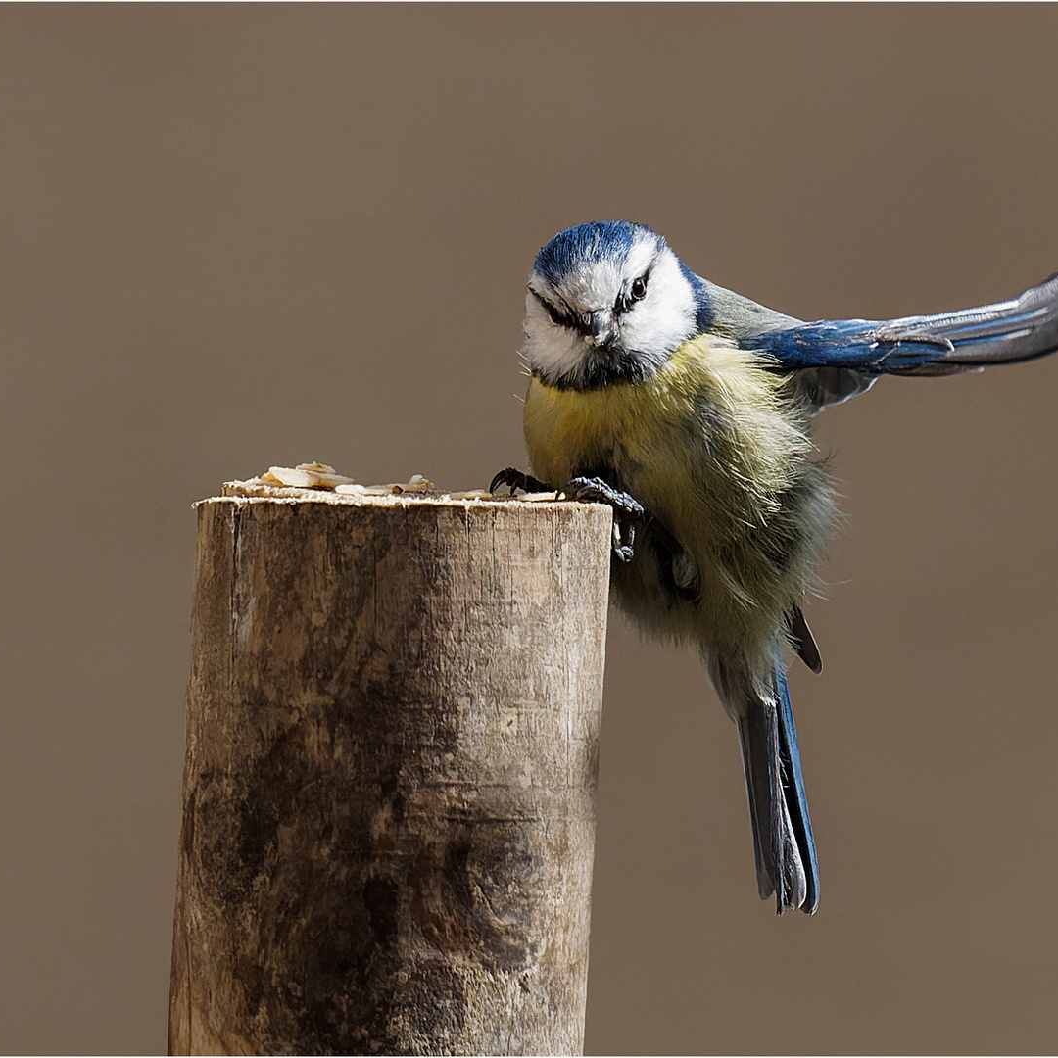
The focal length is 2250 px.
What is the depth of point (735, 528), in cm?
40.8
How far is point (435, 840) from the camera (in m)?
0.345
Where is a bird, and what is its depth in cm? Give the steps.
Pixel: (743, 457)
Endpoints: (756, 886), (799, 319)
Size in pixels = √((799 - 756)² + (886 - 319)²) = 569 px
True size ≈ 10.3 cm
Depth = focal length × true size / size in pixels = 2250 × 10.3 / 569 = 40.7 cm
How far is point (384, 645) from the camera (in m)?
0.343
